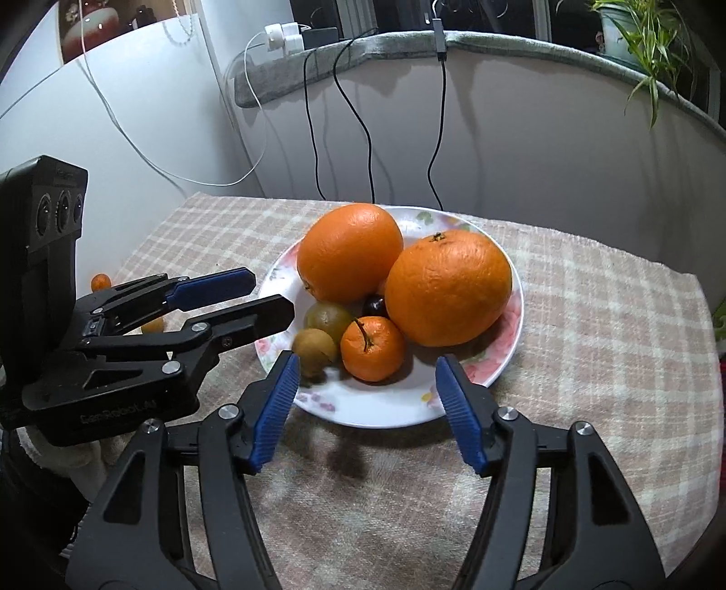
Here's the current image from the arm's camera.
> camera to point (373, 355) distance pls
Looks like 14.4 centimeters.
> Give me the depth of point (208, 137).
That's 45.3 centimeters.
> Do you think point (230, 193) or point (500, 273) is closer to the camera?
Point (500, 273) is closer to the camera.
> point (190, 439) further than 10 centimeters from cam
no
